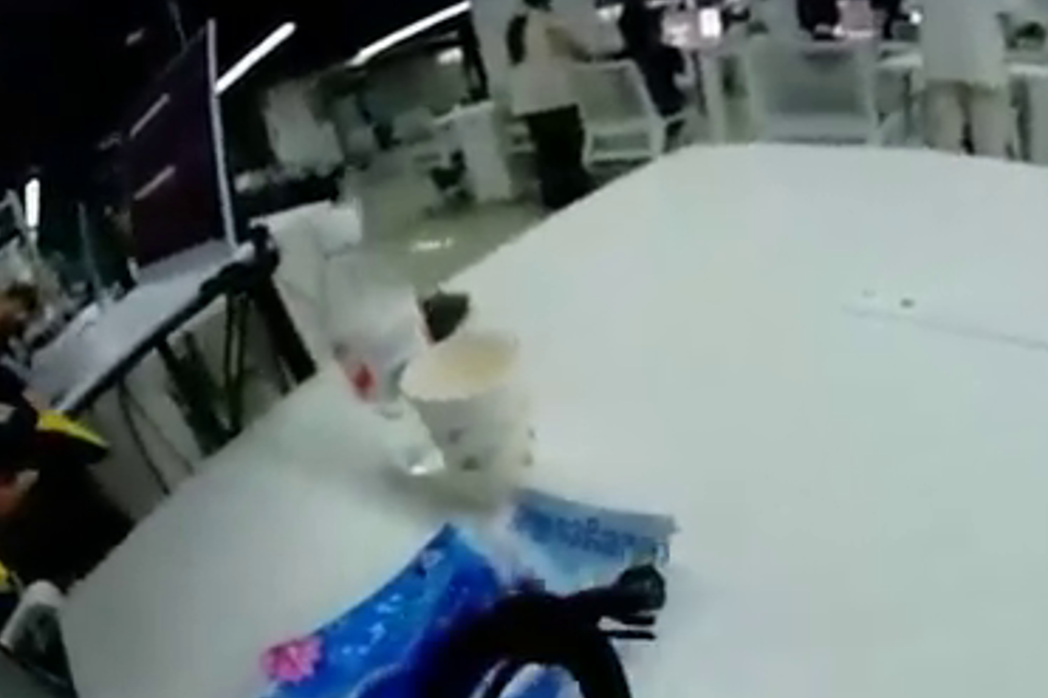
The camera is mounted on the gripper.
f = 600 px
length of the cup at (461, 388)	9.8 cm
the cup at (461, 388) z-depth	30.8 cm
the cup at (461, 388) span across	5.4 cm
